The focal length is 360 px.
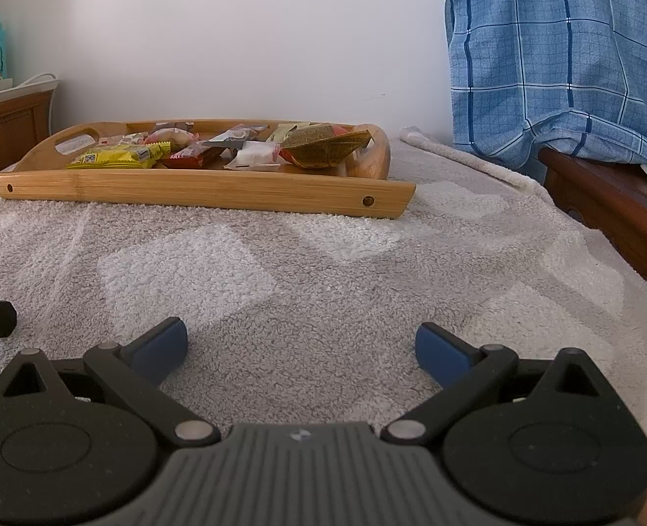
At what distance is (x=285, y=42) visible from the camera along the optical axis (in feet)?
1.880

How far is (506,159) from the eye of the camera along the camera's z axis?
0.510m

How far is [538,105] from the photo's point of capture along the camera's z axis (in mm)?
480

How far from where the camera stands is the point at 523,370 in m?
0.082

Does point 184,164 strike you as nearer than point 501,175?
Yes

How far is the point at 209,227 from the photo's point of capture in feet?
0.748

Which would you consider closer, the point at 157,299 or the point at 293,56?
the point at 157,299

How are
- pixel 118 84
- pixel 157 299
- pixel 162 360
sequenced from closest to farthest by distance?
pixel 162 360 → pixel 157 299 → pixel 118 84

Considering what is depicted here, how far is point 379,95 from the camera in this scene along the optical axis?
61.9cm

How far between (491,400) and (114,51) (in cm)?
81.4

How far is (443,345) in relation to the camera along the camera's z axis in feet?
0.368

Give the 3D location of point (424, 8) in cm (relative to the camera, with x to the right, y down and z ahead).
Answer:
(19.1, -45.2, 52.2)

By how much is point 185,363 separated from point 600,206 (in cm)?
48.9

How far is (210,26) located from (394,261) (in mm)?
609

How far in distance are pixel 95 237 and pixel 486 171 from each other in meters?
0.435

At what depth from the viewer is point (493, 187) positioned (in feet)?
1.222

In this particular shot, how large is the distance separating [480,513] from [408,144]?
22.47 inches

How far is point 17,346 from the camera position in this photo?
0.128m

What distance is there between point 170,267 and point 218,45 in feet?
1.864

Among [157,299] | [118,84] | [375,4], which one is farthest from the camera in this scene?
[118,84]

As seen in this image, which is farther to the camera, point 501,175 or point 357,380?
point 501,175

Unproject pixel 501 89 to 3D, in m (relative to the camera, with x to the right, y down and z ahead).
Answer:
(0.303, -0.282, 0.511)

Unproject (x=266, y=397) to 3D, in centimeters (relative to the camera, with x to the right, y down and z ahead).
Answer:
(-2.1, 5.1, 13.0)
